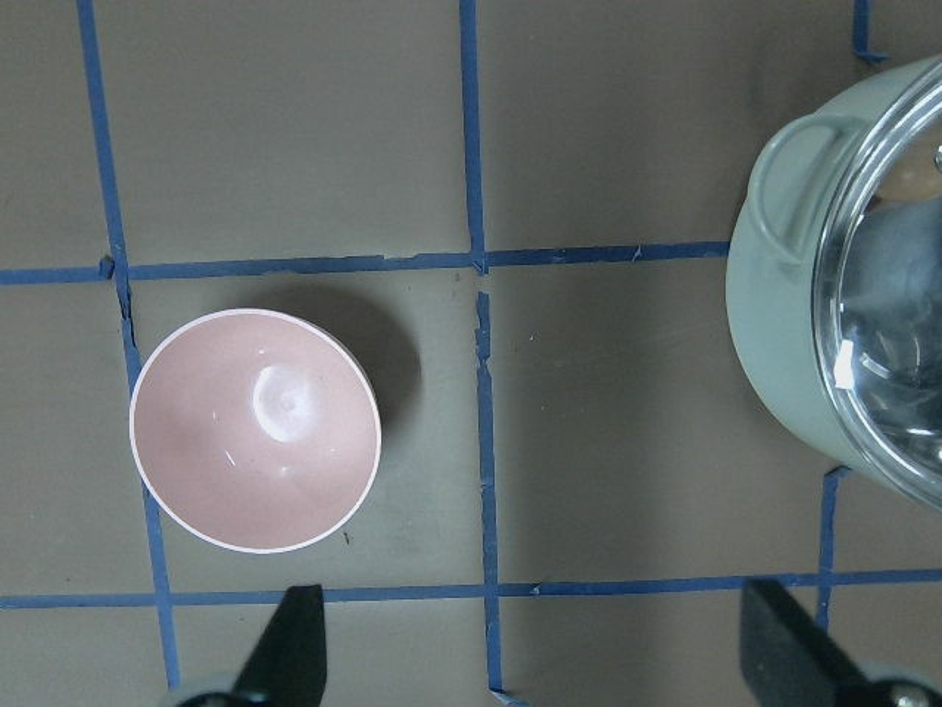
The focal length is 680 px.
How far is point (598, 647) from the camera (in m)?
0.50
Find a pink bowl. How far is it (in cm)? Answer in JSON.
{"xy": [253, 430], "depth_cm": 46.0}
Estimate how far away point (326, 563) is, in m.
0.49
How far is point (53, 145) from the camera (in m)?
0.44
